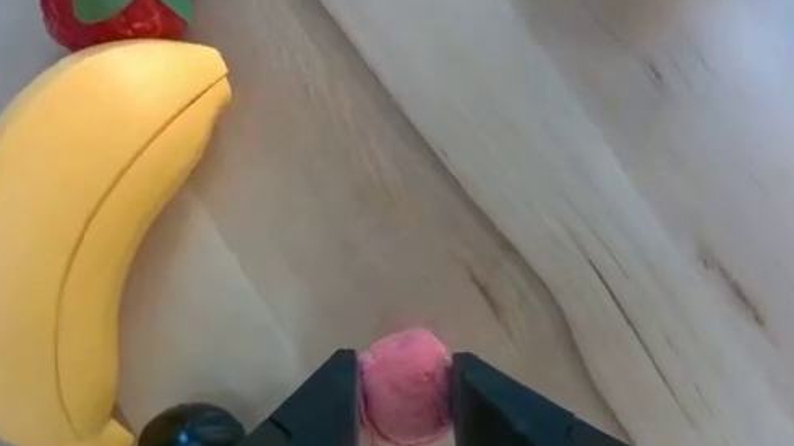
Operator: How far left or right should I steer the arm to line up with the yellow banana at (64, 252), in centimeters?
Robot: 6.8 cm left.
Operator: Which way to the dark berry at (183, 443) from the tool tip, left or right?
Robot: Left.
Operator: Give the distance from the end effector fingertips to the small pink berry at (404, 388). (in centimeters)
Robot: Roughly 0.4 cm.
